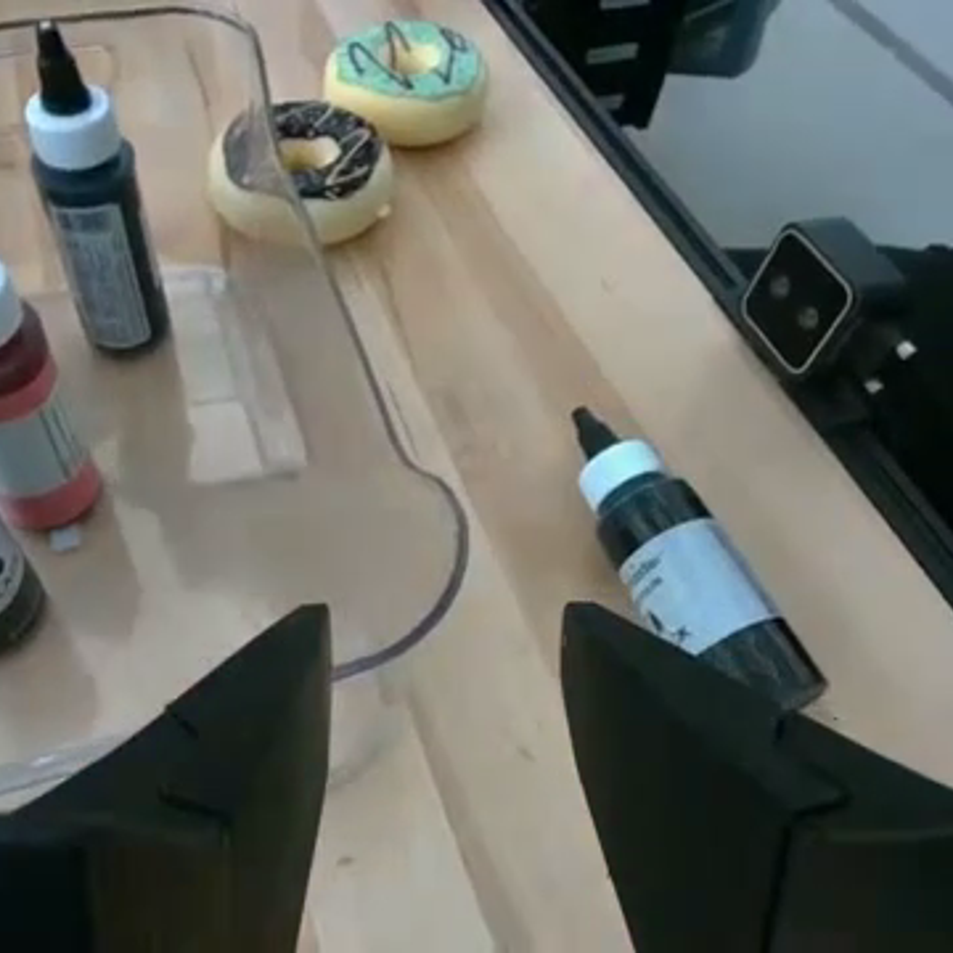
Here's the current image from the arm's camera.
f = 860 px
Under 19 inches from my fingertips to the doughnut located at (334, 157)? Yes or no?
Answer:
Yes
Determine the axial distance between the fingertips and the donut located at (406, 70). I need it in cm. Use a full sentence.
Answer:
In the gripper's forward direction, the gap from the tips to the donut located at (406, 70) measures 36.8 centimetres.
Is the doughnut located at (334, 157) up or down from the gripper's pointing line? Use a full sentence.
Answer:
In the gripper's frame, the vertical direction toward the doughnut located at (334, 157) is up.
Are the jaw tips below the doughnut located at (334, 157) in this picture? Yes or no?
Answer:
Yes.
